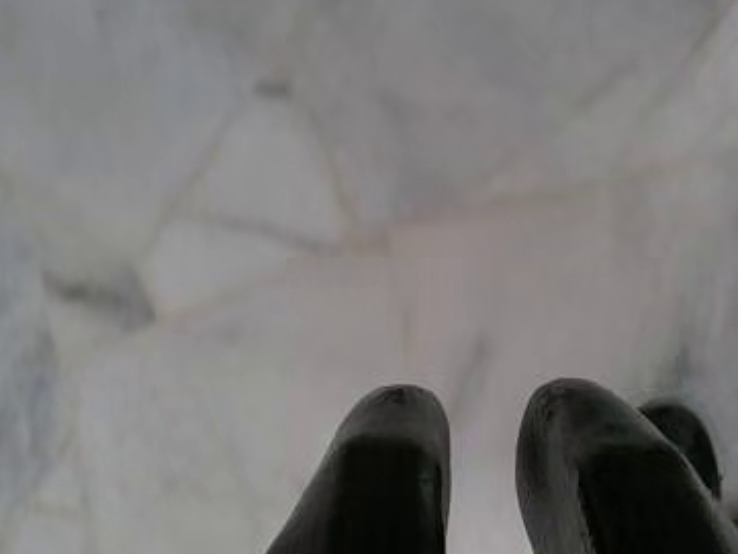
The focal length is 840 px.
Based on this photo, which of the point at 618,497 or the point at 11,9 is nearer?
the point at 618,497

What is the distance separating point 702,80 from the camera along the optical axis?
677 mm

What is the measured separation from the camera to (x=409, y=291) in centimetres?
71.1

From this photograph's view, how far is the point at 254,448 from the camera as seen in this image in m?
0.731

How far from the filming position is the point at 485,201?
2.315ft

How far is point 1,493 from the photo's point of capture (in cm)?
79.7

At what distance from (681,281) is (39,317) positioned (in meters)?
0.589

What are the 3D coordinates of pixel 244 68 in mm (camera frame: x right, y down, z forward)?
(-114, -191, 800)

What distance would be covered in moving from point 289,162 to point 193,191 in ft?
0.320

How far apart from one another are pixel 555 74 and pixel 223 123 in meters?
0.304

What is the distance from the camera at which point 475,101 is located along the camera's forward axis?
0.723 metres

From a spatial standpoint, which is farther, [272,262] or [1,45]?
[1,45]

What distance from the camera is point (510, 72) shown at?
0.719 meters

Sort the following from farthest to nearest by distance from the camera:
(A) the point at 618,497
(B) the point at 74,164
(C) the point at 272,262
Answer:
(B) the point at 74,164 > (C) the point at 272,262 > (A) the point at 618,497

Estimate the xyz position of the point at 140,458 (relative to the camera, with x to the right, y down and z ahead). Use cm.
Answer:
(-20.8, 16.7, 76.0)

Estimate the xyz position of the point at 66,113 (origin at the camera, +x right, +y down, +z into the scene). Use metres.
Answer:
(-0.298, -0.160, 0.863)

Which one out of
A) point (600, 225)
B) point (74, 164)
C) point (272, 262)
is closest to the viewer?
point (600, 225)

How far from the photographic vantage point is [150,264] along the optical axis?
790 mm

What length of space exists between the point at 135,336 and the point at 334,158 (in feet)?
0.805

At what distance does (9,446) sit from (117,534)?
0.142 metres

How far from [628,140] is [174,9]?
1.499 ft

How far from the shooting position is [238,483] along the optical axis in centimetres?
73.1

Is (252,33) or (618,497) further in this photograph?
(252,33)
